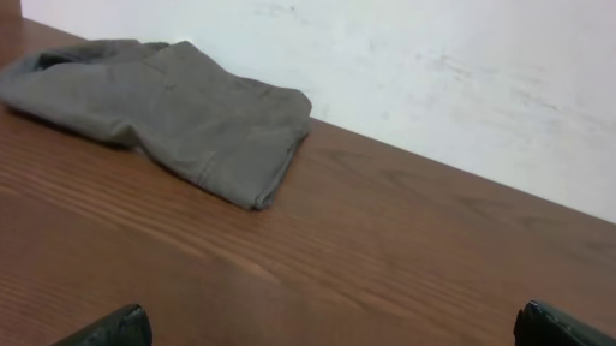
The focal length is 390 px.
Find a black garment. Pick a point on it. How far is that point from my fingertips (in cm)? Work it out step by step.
Where the fingertips would meet: pixel (331, 323), depth ≈ 9.5 cm
Black garment: pixel (145, 95), depth ≈ 43.8 cm
Forward = object depth - fingertip depth = 43.8 - 9.5 = 34.3 cm
Right of the fingertips ≈ -21.2 cm
Down from the fingertips ≈ -13.5 cm
Straight-line distance = √(forward² + right² + down²) = √(34.3² + (-21.2)² + (-13.5)²) = 42.5 cm
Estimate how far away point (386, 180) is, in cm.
51.8
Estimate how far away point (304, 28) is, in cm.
55.4
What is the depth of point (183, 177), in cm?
39.2
